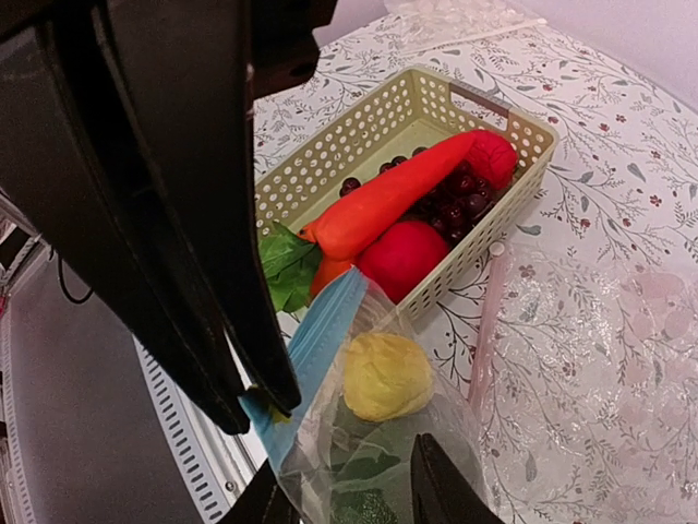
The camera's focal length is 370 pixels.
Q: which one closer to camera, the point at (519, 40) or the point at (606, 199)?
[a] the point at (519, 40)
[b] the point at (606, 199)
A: [b] the point at (606, 199)
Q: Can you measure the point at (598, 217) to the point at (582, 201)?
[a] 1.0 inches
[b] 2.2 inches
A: [a] 1.0 inches
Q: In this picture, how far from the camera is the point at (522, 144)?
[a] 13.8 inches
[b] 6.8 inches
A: [a] 13.8 inches
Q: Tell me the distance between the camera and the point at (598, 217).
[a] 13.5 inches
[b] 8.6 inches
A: [a] 13.5 inches
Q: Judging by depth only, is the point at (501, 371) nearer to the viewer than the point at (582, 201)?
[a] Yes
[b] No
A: [a] Yes
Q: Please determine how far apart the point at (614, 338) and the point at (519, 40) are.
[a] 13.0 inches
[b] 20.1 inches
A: [b] 20.1 inches
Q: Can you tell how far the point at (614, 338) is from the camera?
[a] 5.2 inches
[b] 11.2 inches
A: [b] 11.2 inches
